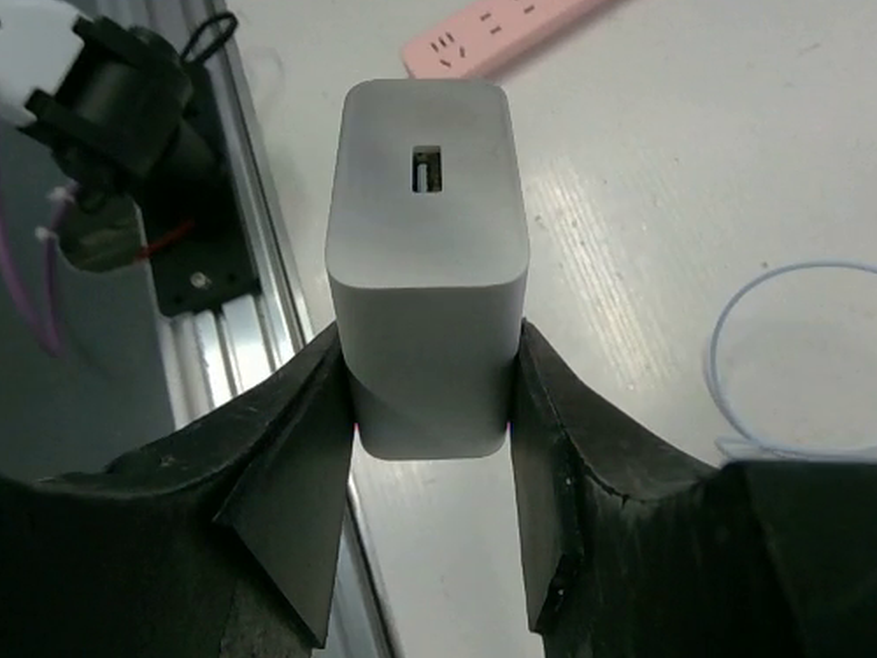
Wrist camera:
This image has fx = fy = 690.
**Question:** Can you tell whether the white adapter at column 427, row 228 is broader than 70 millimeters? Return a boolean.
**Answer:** False

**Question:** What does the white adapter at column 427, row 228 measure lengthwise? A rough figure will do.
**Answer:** 3 inches

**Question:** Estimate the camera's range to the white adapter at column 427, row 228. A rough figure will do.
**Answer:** 4 inches

